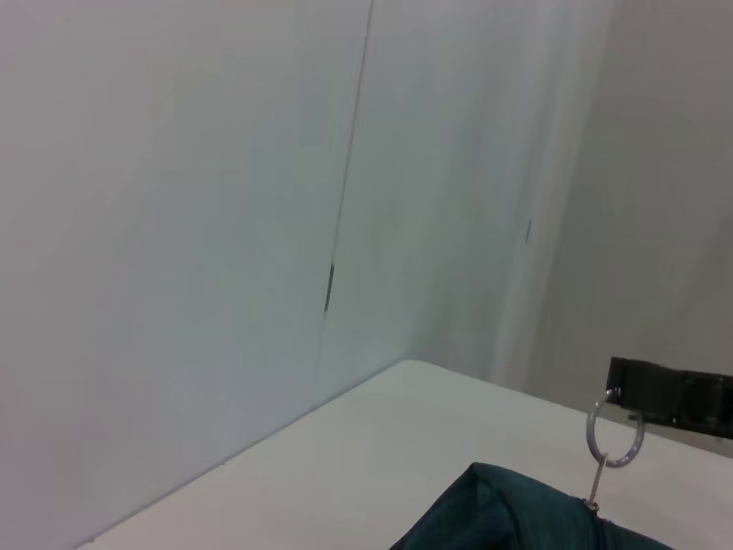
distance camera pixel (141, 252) It's roughly 40.5 cm from the lens.
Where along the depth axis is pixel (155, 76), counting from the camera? 38.0 cm or so.
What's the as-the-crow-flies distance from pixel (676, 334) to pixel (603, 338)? Somewhere around 15.1 cm.
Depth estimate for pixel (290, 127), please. Pixel (290, 127) sits about 50.8 cm away.
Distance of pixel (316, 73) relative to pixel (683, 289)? Around 124.5 cm.
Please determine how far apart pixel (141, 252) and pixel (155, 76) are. Approximately 9.9 cm.
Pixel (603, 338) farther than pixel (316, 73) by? 107.5 cm behind.
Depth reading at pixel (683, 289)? 151.5 cm or so.
